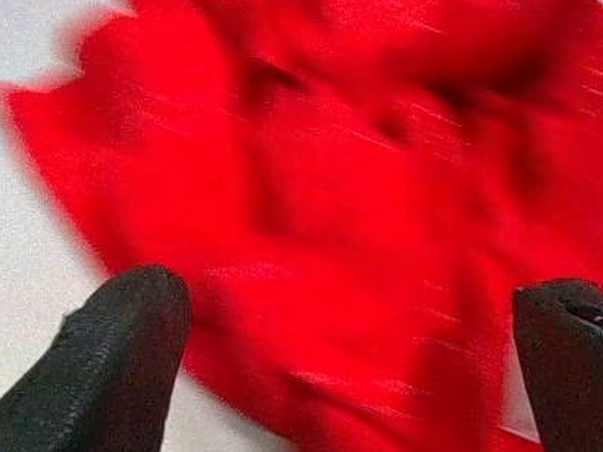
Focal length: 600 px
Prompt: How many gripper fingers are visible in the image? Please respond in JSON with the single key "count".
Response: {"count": 2}

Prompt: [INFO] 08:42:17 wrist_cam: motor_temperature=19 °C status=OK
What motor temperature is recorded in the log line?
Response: 19 °C

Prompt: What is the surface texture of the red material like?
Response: Crumpled, with folds and creases

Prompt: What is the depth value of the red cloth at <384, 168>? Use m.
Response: roughly 0.18 meters

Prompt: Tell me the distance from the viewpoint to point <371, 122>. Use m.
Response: roughly 0.20 meters

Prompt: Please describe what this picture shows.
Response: The picture shows a blurred, crumpled piece of red material on a pale surface, with dark gripper fingers at the lower left and lower right.

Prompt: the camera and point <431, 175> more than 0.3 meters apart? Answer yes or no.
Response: no

